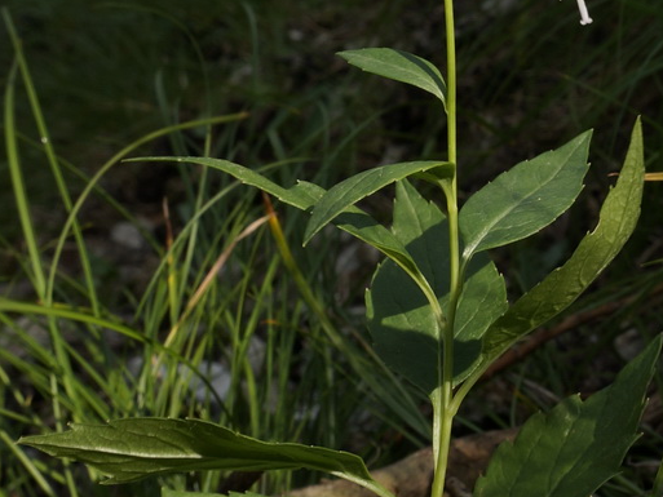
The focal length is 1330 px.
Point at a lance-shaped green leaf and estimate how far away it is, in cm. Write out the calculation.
Location: (184, 451)
Edges: (25, 439), (365, 465)
Apparent span = √((365 - 25)² + (465 - 439)²) = 341 px
Actual span ≈ 11.7 cm
Distance from the camera = focal length × actual span / apparent span = 1330 × 11.7 / 341 = 45.6 cm
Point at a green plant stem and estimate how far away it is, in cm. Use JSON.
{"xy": [450, 191], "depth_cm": 50.1}
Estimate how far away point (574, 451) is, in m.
0.51
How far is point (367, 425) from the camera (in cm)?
74.9
